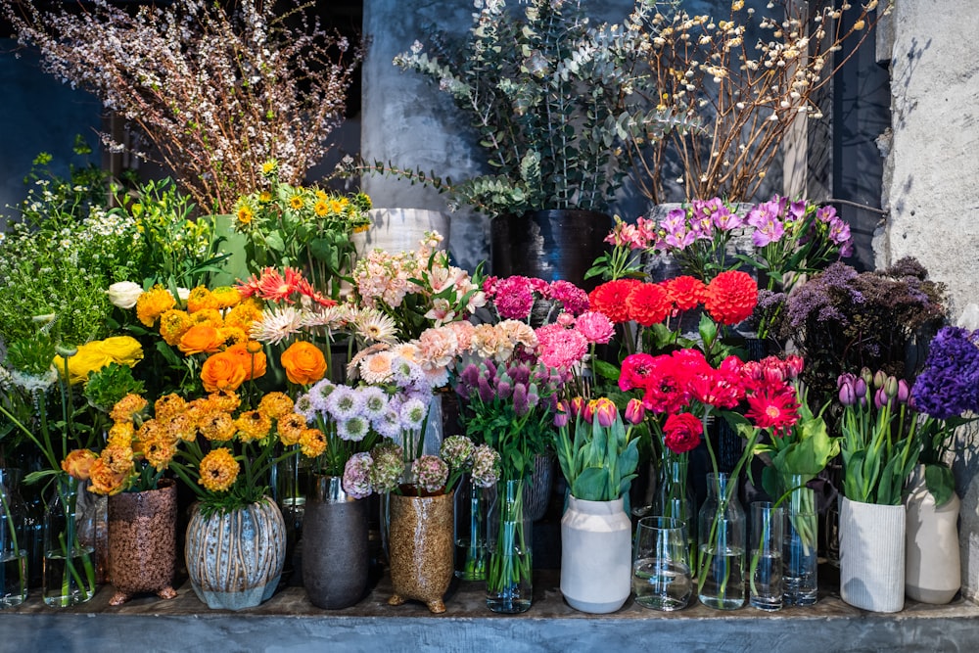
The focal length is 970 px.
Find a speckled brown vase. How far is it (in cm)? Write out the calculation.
Location: (143, 541)
Endpoints: (136, 593), (162, 479)
Size in pixels = √((162 - 136)² + (593 - 479)²) = 117 px
Real size ≈ 20.8 cm
Depth = focal length · real size / size in pixels = 970 · 20.8 / 117 = 172.4 cm
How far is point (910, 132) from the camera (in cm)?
201.3
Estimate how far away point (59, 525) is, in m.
1.758
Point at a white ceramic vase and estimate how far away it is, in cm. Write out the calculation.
Location: (931, 545)
Endpoints: (922, 465), (936, 604)
Size in pixels = √((936 - 922)² + (604 - 465)²) = 140 px
Real size ≈ 25.2 cm
Depth = focal length · real size / size in pixels = 970 · 25.2 / 140 = 174.6 cm
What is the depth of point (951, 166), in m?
1.891
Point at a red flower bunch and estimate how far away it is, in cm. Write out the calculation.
Location: (711, 390)
Endpoints: (619, 386), (795, 394)
Size in pixels = √((795 - 619)² + (394 - 386)²) = 176 px
Real size ≈ 30.0 cm
Depth = focal length · real size / size in pixels = 970 · 30.0 / 176 = 165.3 cm
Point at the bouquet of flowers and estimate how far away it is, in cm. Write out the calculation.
Location: (301, 228)
Endpoints: (234, 206), (354, 248)
Size in pixels = √((354 - 234)² + (248 - 206)²) = 127 px
Real size ≈ 28.0 cm
Depth = focal length · real size / size in pixels = 970 · 28.0 / 127 = 213.9 cm
